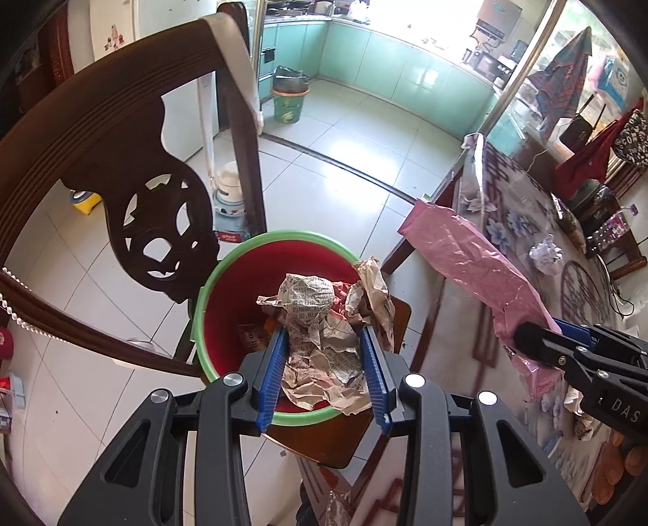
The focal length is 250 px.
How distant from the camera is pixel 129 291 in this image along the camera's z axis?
34.14 inches

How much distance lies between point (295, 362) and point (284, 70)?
1849 mm

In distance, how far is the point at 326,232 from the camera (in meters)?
1.18

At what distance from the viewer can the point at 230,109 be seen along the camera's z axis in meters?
0.29

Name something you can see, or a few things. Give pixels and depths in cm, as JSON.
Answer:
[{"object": "red bin", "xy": [242, 299], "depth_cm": 39.0}, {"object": "crumpled newspaper wad", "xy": [324, 336], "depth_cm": 11.2}, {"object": "dark wooden chair", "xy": [134, 194], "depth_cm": 20.8}, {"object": "pink foil bag", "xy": [470, 259], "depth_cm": 13.1}]

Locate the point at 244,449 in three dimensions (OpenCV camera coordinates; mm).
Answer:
(-294, 647, 703)

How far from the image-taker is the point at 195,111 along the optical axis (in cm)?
106.4

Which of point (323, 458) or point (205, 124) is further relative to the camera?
point (323, 458)

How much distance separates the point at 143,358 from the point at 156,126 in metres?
0.31

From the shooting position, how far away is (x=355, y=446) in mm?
435

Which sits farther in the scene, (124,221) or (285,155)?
(285,155)

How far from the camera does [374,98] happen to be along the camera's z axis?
205.6 centimetres

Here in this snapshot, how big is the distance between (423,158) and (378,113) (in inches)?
25.65

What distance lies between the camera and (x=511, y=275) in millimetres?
119

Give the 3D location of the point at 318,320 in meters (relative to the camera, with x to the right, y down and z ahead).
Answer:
(-0.003, 0.022, 0.111)

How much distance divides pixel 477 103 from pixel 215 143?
229.8 cm

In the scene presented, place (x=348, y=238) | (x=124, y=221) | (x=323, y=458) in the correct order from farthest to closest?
(x=348, y=238)
(x=323, y=458)
(x=124, y=221)

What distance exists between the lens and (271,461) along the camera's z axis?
702 mm
